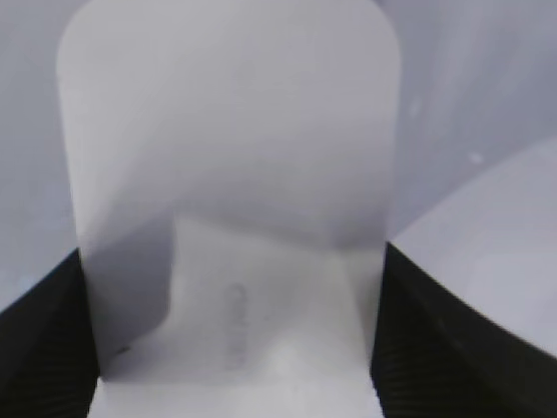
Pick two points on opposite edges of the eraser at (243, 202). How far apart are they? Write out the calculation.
Actual size ≈ 6.1 cm
Opposite edges: (73, 202), (389, 202)
Size in pixels = 389 - 73 = 316 px
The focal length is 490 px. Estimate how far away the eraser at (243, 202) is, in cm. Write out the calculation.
Distance from the camera = focal length * actual size / size in pixels = 490 * 6.1 / 316 = 9.5 cm
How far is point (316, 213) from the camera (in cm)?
9.6
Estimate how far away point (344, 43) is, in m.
0.09
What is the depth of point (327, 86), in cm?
8.9
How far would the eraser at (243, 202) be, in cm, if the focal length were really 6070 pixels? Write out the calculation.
Distance from the camera = focal length * actual size / size in pixels = 6070 * 6.1 / 316 = 117.2 cm
